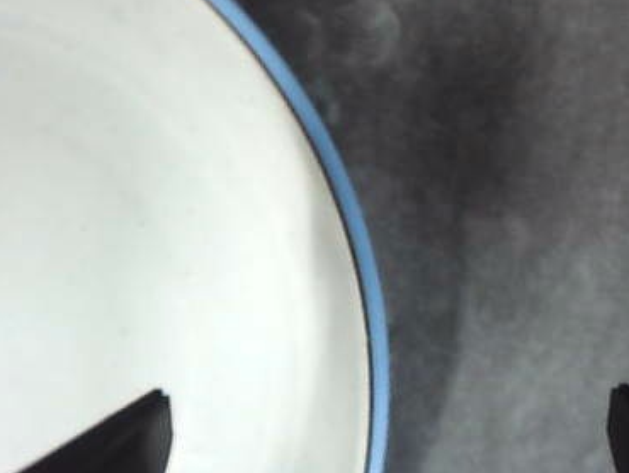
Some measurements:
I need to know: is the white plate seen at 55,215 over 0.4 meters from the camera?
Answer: No.
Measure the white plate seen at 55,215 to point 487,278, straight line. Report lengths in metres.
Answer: 0.097
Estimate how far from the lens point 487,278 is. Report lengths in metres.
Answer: 0.160
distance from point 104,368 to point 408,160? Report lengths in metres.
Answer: 0.083
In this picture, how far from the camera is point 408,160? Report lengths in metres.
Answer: 0.163
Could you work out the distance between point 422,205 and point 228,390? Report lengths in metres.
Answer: 0.059
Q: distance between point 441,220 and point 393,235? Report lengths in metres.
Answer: 0.011
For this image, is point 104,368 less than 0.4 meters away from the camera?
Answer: Yes.
